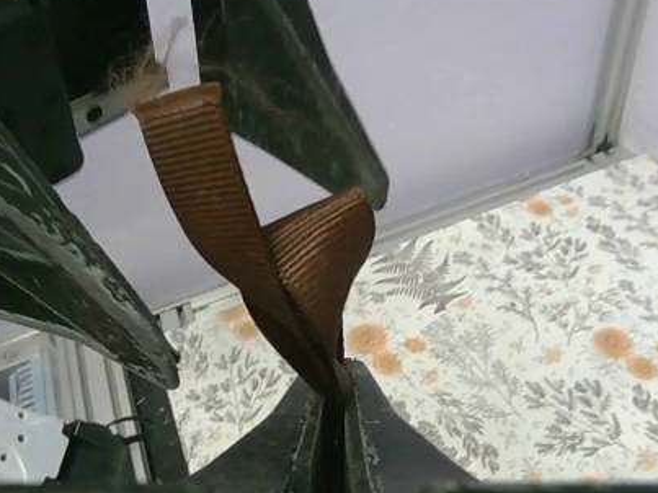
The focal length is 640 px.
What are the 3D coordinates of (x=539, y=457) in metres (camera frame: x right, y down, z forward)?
(0.200, 0.201, 0.590)

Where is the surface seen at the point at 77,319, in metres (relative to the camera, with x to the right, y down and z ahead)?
(-0.059, 0.017, 0.149)

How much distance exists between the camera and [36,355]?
75.5 cm

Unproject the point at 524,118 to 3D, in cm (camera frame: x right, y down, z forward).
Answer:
(26.6, -17.3, 87.9)

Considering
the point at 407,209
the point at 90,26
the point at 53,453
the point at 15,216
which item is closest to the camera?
the point at 15,216

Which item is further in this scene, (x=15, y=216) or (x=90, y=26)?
(x=90, y=26)

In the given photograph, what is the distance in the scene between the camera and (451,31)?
75.1 cm

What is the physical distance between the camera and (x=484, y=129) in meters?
0.864

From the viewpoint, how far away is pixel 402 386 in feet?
2.185

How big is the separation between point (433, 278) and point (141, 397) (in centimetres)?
36.4

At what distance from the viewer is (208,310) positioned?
2.554 ft

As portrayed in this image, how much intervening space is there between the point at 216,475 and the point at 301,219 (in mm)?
40

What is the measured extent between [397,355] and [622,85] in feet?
1.646

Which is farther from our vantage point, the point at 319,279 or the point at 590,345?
the point at 590,345

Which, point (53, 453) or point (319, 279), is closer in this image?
point (319, 279)

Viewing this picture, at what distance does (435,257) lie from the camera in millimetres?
795

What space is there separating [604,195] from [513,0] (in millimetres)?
276

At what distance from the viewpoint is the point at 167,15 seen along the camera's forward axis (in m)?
0.620

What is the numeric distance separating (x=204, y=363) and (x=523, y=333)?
0.357 meters

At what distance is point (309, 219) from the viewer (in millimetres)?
99

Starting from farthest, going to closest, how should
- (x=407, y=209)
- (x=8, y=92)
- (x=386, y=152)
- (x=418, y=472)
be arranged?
(x=407, y=209)
(x=386, y=152)
(x=8, y=92)
(x=418, y=472)

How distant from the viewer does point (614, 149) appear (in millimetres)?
928

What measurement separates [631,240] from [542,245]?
0.105 m
